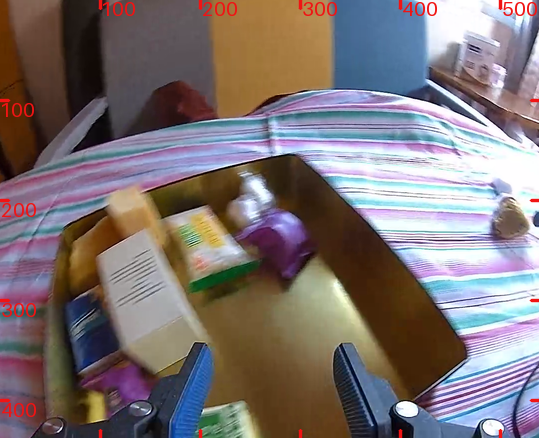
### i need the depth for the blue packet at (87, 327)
20.6 cm

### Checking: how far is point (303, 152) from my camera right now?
45.7 cm

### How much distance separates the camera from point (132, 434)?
5.5 cm

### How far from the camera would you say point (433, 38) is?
112.6 cm

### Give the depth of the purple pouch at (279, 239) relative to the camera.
26.6 cm

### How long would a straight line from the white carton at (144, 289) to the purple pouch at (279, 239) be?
12.1 cm

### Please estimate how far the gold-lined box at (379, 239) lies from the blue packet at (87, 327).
25.0 cm

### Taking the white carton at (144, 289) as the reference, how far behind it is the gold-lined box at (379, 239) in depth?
4.2 cm

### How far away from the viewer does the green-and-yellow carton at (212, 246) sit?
26.0 cm

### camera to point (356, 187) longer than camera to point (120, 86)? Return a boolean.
False

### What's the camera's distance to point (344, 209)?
28.0 cm

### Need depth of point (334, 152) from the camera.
46.0 cm

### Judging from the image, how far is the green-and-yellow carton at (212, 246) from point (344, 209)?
12.5 cm

